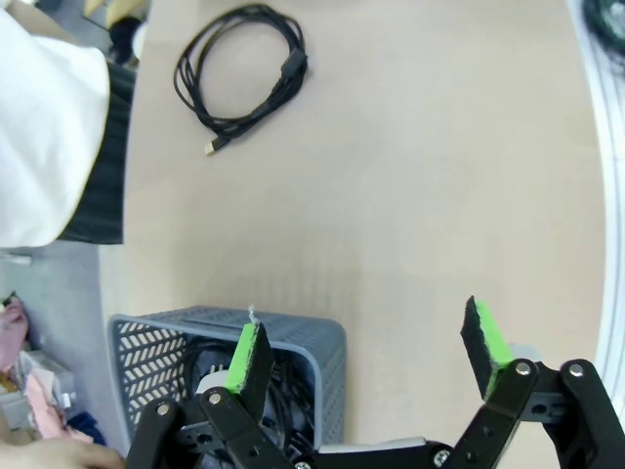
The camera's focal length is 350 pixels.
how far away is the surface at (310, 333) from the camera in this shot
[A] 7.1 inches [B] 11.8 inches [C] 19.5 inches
B
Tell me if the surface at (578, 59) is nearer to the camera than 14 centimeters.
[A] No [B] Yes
A
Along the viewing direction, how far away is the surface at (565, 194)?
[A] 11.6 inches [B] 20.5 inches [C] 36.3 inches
A
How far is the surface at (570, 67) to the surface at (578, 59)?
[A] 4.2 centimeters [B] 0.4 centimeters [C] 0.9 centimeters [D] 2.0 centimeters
D
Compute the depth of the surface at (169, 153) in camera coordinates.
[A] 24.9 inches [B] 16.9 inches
B
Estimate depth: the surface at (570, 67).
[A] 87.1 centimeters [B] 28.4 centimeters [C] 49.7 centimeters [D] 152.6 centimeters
B
